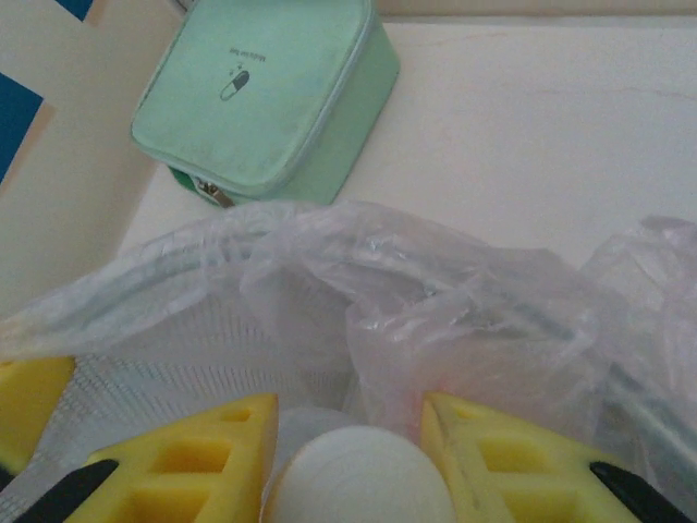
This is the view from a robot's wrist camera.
So to get the white-capped bottle seen at (x=365, y=485) to the mint-green zip pouch seen at (x=272, y=98), are we moving it closer to the camera or farther from the camera?

farther

Tell me: right or left, which direction moves the gripper away from the mint-green zip pouch seen at (x=272, y=98)?

right

To increase the distance from the mint-green zip pouch seen at (x=272, y=98), which vertical direction in the image should the gripper take?

down

Moving the mint-green zip pouch seen at (x=272, y=98) toward the white-capped bottle seen at (x=365, y=485): up or down, as seen in the picture?

down

